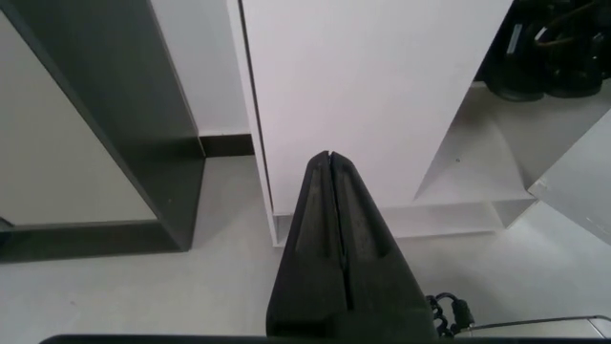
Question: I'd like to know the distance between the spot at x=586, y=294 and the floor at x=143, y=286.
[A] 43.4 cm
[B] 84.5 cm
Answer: B

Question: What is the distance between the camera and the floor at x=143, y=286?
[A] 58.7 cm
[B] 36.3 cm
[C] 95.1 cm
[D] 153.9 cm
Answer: A

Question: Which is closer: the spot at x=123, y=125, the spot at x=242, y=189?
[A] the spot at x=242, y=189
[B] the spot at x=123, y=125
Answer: B

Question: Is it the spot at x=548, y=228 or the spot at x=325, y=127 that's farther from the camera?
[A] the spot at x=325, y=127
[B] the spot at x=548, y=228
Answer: B

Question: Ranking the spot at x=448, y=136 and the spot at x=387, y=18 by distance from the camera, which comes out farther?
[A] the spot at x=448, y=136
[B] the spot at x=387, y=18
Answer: A

